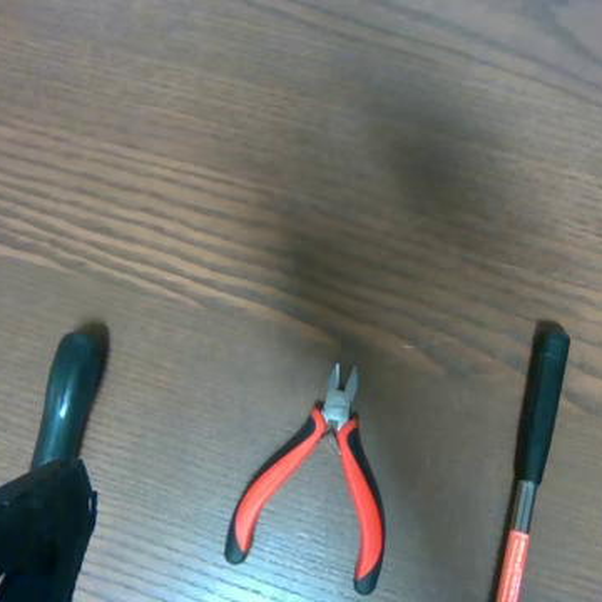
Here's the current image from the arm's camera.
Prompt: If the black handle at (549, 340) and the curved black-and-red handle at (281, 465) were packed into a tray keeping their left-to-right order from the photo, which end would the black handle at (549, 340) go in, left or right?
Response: right

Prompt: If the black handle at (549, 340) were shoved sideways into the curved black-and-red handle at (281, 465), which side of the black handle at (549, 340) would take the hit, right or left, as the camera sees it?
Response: left

